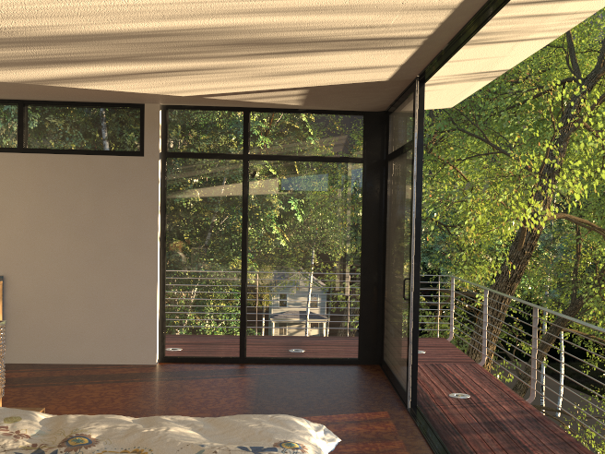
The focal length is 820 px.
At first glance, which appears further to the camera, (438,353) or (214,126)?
(438,353)

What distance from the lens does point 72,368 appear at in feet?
25.0

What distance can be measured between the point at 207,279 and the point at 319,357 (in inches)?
52.4

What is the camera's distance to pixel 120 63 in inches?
168

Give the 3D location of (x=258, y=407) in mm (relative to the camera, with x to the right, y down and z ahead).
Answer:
(-330, 1360, 6140)

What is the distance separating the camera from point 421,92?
242 inches

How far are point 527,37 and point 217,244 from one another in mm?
3917

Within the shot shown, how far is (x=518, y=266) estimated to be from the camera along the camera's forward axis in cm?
1105

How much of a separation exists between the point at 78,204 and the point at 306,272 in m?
2.24

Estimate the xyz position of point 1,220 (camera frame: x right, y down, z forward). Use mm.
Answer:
(-2810, -61, 7815)

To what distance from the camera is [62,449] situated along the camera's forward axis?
2937 millimetres

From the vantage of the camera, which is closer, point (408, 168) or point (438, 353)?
point (408, 168)

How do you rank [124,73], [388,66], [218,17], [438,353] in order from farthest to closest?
[438,353]
[388,66]
[124,73]
[218,17]

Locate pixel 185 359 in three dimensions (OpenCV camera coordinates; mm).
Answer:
(-1130, 1286, 7959)

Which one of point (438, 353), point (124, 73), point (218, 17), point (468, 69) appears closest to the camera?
point (218, 17)

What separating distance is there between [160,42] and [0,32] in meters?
0.76

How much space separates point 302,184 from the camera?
7.97 metres

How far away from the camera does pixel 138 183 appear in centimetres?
783

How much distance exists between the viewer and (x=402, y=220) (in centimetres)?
664

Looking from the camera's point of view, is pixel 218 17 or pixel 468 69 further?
pixel 468 69

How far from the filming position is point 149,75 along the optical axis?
4679 mm

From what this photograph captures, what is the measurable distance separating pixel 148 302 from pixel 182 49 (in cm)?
416

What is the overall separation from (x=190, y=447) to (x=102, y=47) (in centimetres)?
194
